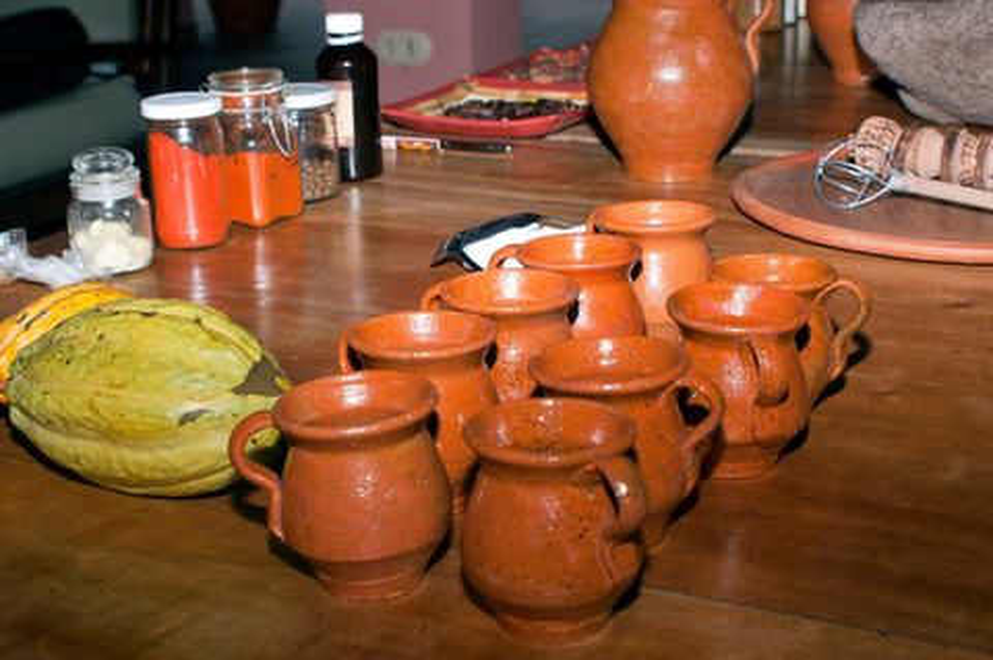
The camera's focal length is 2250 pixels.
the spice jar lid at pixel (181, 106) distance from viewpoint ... 1.8 m
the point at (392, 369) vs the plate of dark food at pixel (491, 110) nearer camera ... the point at (392, 369)
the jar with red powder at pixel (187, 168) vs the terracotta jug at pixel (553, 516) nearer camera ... the terracotta jug
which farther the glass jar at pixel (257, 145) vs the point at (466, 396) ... the glass jar at pixel (257, 145)
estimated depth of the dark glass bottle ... 2.0 m
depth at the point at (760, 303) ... 1.4 m
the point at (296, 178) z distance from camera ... 1.9 m
